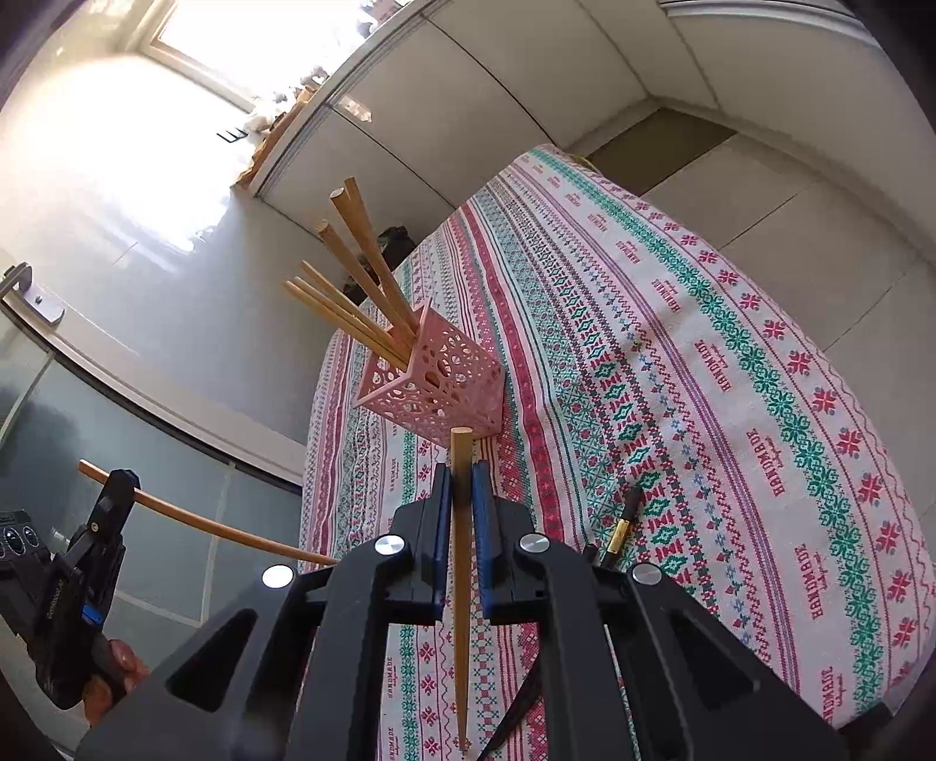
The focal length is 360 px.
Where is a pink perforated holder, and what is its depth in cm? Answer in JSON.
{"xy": [450, 387], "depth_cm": 26.3}
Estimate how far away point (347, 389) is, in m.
0.56
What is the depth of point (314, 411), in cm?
61.5
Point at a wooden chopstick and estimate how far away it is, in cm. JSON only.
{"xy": [346, 199], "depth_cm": 16.0}
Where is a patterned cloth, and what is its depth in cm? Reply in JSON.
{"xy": [651, 366], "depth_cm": 21.8}
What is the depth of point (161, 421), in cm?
38.4
